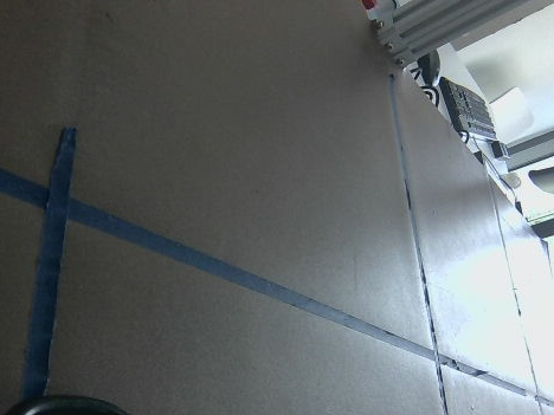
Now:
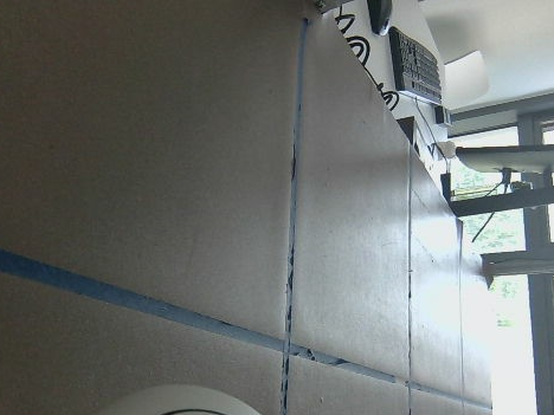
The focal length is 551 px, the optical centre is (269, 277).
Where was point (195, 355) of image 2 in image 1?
[375, 359]
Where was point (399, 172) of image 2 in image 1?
[485, 198]
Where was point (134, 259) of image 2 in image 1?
[321, 277]
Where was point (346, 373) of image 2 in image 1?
[485, 384]
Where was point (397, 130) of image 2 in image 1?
[475, 162]
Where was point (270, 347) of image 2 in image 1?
[424, 356]
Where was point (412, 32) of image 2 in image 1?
[458, 79]
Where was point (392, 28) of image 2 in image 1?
[442, 79]
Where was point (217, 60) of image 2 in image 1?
[341, 115]
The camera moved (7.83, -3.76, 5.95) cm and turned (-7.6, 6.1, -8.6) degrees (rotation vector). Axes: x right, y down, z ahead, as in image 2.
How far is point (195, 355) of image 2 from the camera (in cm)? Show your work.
Same point in image 1: (375, 359)
Lens distortion: small
Corrected for the turn = (375, 359) rotated by (7.6, -6.1, 8.6) degrees = (307, 295)
Disparity in x = 307 - 195 = 112 px
Pixels from centre = 307 - 269 = 38 px
Depth = (focal length * move right - pixels from centre * move ahead) / disparity = (551 * 7.83 - 38 * 5.95) / 112 = (4314.33 - 226.1) / 112 = 4088.23 / 112 = 36.5 cm
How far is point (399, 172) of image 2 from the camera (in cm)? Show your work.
Same point in image 1: (485, 198)
Lens distortion: small
Corrected for the turn = (485, 198) rotated by (7.6, -6.1, 8.6) degrees = (439, 155)
Disparity in x = 439 - 399 = 40 px
Pixels from centre = 439 - 269 = 170 px
Depth = (focal length * move right - pixels from centre * move ahead) / disparity = (551 * 7.83 - 170 * 5.95) / 40 = (4314.33 - 1011.5) / 40 = 3302.83 / 40 = 82.6 cm
